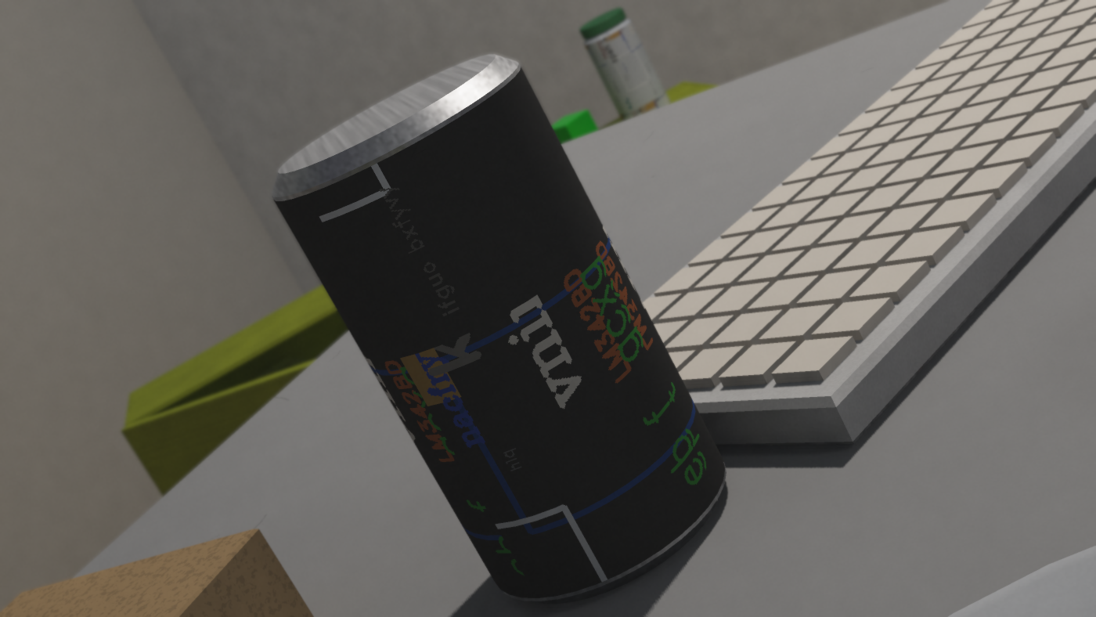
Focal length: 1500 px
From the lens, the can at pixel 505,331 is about 33.5 cm away.
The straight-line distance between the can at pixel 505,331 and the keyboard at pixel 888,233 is 15.1 cm.
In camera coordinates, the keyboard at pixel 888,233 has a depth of 43.6 cm.
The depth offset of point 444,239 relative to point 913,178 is -14.1 cm.
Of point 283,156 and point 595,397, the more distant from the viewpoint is point 283,156.
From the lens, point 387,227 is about 32.8 cm away.
